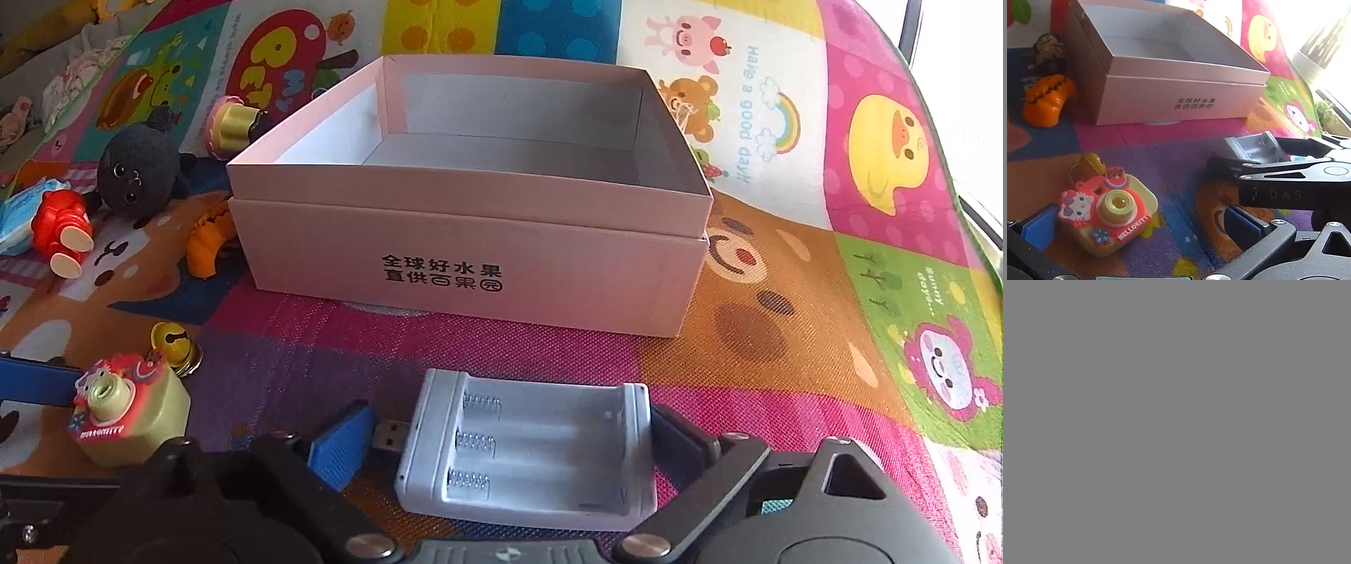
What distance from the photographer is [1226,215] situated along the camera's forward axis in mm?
132

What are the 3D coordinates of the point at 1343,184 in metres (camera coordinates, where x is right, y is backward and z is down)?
(0.100, -0.130, 0.026)

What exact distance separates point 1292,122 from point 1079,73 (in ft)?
1.391

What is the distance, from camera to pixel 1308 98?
63.3 centimetres

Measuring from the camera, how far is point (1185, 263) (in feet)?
0.511

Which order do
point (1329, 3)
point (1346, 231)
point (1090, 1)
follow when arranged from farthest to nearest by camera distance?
1. point (1329, 3)
2. point (1090, 1)
3. point (1346, 231)

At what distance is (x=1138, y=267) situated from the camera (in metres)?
0.142

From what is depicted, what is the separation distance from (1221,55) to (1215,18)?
0.187m

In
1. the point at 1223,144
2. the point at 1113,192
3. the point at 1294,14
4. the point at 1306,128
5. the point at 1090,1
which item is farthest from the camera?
the point at 1294,14

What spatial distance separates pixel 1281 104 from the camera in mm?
531

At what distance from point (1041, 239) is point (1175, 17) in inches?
15.09

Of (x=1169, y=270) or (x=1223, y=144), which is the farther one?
(x=1223, y=144)

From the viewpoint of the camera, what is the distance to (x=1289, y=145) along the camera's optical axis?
0.267 m

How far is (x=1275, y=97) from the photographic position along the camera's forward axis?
532 millimetres

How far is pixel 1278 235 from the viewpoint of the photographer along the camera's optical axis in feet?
0.289

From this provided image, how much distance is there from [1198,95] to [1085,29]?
13.0 centimetres

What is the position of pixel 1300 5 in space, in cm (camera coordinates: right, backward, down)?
(100.0, -168.5, -104.1)

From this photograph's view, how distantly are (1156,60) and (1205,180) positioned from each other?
4.26 inches

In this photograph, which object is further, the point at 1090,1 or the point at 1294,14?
the point at 1294,14

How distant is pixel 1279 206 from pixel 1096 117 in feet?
0.526

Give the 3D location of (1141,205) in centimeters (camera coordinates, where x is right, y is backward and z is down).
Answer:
(-2.1, -14.4, 3.8)

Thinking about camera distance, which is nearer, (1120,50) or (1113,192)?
(1113,192)

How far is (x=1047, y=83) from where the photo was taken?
192 mm
